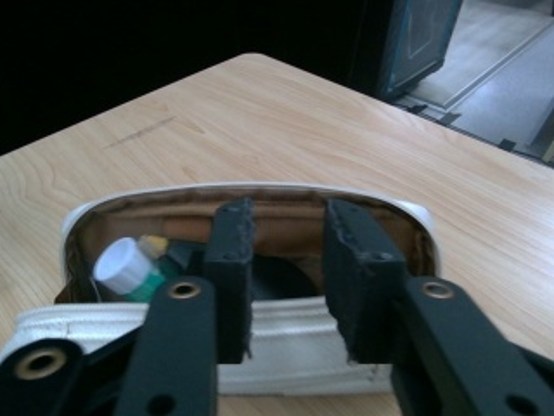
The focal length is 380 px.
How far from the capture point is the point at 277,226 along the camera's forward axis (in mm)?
196

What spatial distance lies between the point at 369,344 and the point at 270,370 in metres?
0.073

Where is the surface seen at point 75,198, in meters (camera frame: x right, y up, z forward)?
(-0.187, 0.009, 0.339)

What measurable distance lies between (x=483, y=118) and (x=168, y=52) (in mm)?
1292

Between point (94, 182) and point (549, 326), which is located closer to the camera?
point (549, 326)

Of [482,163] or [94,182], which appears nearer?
[94,182]

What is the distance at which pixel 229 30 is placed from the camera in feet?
4.249

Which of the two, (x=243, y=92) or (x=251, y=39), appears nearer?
(x=243, y=92)

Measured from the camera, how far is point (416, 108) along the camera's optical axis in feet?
5.484

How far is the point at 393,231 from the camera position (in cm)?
19.9

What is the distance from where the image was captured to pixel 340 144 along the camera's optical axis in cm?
40.0

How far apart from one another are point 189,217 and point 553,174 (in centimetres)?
35.6

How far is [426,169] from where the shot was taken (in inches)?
14.71

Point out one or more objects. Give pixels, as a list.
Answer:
- white-capped green bottle (123, 269)

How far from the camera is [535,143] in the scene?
1.493 metres

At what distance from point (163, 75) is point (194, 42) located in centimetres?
15.3

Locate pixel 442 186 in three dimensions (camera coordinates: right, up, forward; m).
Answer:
(0.152, 0.020, 0.356)

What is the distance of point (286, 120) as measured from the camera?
435 mm
